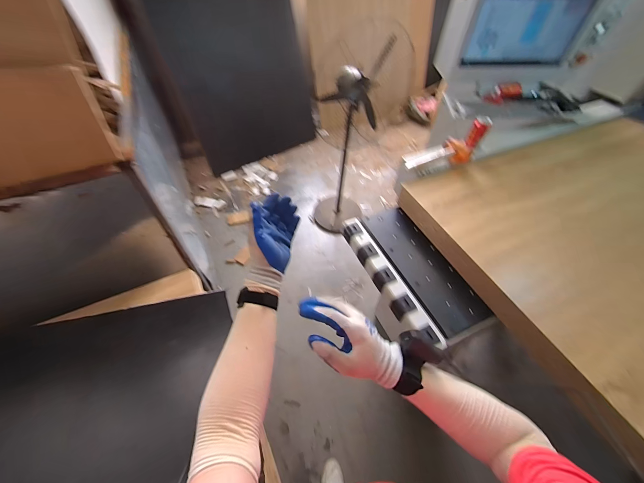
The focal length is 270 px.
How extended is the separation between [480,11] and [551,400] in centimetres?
179.7

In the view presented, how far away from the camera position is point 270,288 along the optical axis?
1.569 ft

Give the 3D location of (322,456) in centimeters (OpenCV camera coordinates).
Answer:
(0.4, 108.0, 137.3)

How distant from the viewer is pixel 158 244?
4.117 feet

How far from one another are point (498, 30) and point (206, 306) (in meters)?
1.746

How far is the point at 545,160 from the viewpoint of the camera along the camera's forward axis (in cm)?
106.6

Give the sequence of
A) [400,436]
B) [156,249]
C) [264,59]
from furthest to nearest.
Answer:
[264,59], [400,436], [156,249]

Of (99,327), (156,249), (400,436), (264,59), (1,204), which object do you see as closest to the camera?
(1,204)

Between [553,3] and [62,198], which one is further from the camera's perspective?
[553,3]

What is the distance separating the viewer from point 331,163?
2.727 metres

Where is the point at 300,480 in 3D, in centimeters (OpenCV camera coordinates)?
(-10.4, 114.0, 130.6)

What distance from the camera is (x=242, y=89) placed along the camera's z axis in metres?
2.448

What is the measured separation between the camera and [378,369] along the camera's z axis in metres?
0.411

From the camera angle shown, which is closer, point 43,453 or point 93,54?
point 43,453

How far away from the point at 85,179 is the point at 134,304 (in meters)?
0.537

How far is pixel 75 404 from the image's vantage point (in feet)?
3.128

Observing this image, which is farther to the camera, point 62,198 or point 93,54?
point 93,54

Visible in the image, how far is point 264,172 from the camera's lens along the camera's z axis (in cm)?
268.3

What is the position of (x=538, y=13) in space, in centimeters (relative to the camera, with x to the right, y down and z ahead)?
(89.7, -94.4, 113.5)

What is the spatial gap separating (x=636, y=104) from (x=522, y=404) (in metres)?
1.685

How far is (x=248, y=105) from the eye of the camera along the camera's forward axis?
99.95 inches

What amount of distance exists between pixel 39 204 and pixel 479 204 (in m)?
1.550

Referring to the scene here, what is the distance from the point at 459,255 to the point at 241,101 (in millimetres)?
2405
